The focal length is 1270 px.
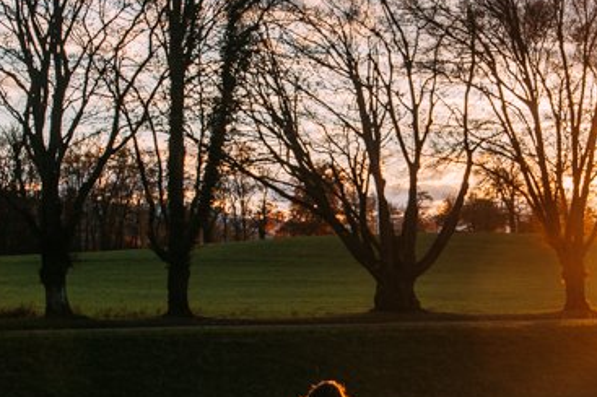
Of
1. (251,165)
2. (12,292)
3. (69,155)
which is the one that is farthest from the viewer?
(12,292)

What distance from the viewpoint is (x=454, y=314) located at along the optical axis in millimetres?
41025

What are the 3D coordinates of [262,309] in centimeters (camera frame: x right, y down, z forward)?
(-144, 452, 5165)

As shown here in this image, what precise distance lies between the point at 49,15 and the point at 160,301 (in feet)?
87.5

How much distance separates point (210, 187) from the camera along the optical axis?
3729 cm

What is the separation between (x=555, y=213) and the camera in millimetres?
43740

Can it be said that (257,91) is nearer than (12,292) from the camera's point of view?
Yes

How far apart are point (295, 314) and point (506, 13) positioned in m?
13.1

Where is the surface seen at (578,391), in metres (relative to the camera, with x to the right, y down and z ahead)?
(6.49, 4.47, 28.95)

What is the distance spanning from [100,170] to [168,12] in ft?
16.2

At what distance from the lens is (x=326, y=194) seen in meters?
42.7

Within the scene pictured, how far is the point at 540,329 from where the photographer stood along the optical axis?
32272mm

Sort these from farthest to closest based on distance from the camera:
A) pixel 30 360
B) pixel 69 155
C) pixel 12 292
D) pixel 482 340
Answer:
pixel 12 292, pixel 69 155, pixel 482 340, pixel 30 360

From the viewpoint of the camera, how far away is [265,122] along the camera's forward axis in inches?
1589

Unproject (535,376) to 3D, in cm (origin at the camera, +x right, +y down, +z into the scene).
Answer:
(555, 417, 2928)

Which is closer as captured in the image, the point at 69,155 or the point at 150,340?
the point at 150,340

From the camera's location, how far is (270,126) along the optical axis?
4046 centimetres

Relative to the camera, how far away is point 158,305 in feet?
185

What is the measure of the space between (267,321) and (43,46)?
9562mm

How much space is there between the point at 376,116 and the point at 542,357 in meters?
14.0

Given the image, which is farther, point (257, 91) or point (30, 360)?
point (257, 91)

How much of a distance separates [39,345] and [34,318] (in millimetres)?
9888

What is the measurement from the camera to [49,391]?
2406cm
